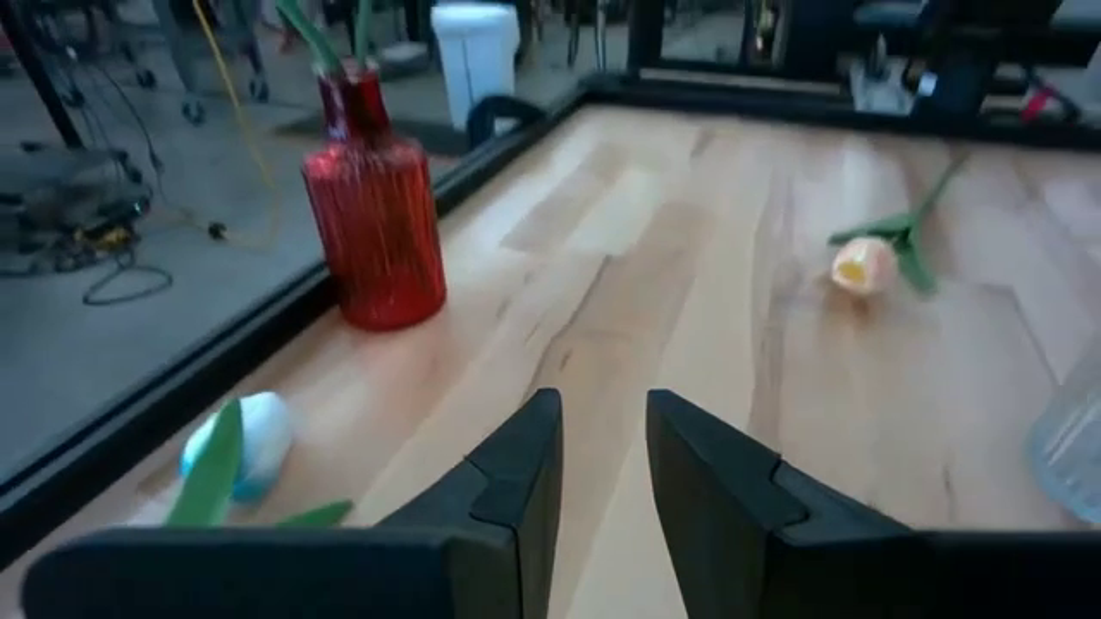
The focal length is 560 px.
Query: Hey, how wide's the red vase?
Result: Approx. 5.5 centimetres
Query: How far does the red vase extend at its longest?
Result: Approx. 11.8 centimetres
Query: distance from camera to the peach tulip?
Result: Approx. 29.6 centimetres
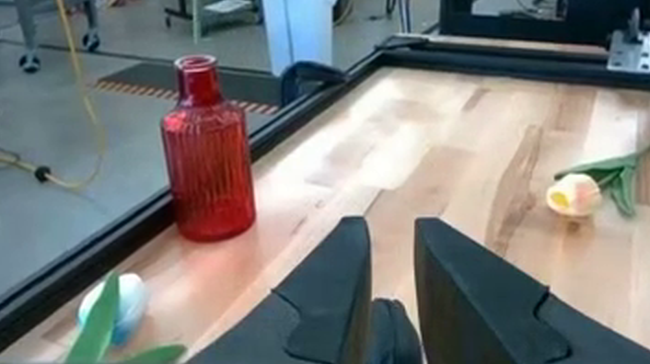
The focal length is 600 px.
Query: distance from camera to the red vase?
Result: Approx. 40.4 centimetres
